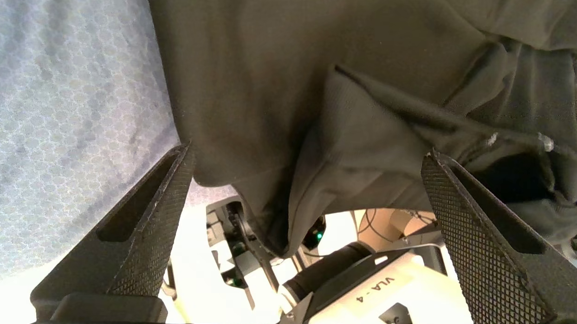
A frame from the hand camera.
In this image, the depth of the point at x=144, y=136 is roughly 22 centimetres.
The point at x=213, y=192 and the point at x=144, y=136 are 8 centimetres apart.
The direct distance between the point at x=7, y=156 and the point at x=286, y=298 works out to 42 centimetres.
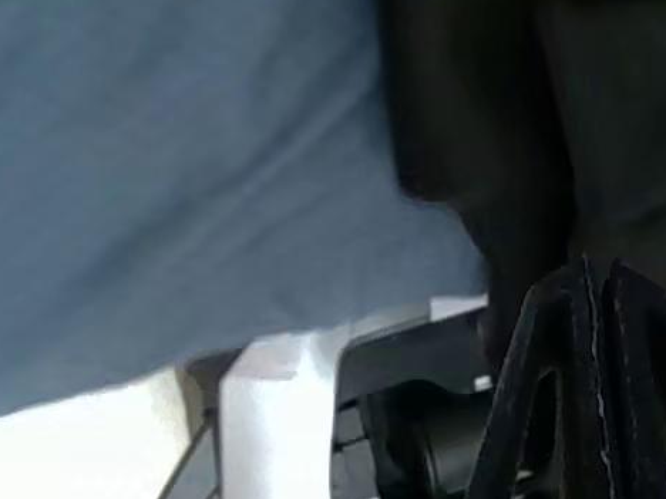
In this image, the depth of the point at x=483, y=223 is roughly 28 centimetres.
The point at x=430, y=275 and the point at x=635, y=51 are 11 centimetres apart.
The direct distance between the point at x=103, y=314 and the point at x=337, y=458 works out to 52 centimetres.
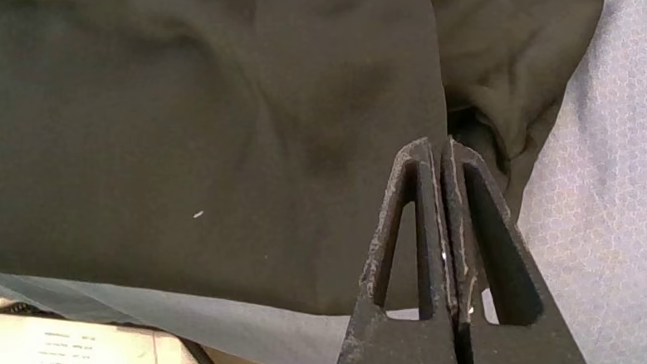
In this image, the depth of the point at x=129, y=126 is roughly 29 centimetres.
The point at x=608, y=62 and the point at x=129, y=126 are 26 centimetres apart.
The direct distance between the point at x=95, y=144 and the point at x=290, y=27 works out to 12 centimetres.
